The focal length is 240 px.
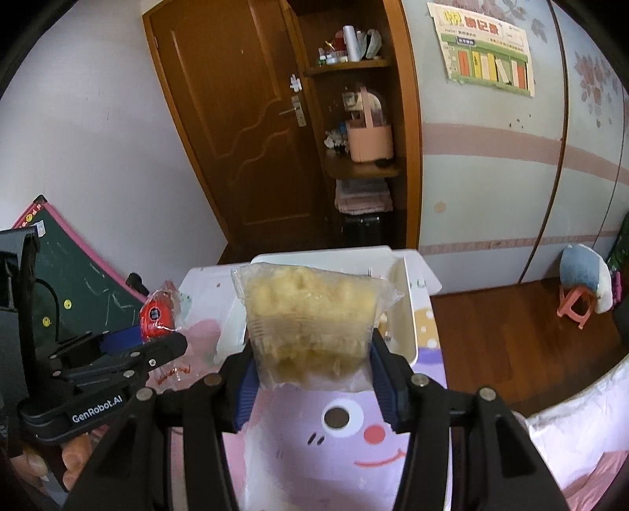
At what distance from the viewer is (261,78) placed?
0.995 metres

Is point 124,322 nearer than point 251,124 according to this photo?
Yes

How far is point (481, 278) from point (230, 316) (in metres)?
1.246

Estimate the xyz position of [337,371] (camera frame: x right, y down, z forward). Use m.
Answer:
(0.009, 0.043, 0.096)

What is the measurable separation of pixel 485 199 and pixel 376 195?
1.764 ft

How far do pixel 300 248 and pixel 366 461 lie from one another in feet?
5.050

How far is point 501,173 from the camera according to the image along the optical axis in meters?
0.671

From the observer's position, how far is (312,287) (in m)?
0.108

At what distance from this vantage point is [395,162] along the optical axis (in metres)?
0.833

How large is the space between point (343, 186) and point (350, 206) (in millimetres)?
162

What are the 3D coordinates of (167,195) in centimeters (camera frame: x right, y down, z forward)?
(-87.3, -44.2, 116.7)

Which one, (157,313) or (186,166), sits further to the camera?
(186,166)

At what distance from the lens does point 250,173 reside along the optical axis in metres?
1.443

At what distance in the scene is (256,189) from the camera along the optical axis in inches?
59.92

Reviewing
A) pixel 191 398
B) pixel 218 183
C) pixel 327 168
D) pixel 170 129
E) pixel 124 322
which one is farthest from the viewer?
pixel 218 183

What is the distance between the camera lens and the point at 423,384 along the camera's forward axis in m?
0.069

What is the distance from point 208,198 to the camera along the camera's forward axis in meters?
1.556
